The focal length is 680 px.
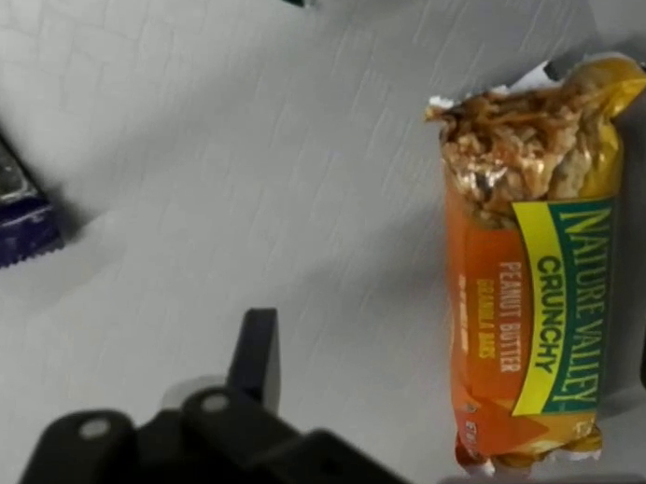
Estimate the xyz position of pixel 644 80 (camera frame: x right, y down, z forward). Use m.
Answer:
(0.072, -0.036, 0.151)

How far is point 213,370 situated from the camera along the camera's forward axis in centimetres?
22.2

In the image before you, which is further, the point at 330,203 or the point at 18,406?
the point at 18,406

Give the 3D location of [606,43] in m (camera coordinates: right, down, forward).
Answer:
(0.069, -0.048, 0.166)

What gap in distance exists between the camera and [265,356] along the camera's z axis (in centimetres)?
13.3

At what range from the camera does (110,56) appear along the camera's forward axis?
178 mm

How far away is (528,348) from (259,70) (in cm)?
10.1

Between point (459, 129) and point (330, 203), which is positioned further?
point (330, 203)

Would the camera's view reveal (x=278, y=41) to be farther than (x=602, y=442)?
No

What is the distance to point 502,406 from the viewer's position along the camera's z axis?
0.19 metres

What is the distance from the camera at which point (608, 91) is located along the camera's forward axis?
15.4cm

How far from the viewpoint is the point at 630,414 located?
219 millimetres

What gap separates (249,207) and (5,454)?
139mm

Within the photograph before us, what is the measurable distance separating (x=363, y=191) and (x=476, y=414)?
7.2 cm

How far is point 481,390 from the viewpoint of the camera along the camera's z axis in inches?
7.43

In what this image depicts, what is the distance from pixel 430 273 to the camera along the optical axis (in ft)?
0.66

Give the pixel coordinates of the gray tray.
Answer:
(178, 170)

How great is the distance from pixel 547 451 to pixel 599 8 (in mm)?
125
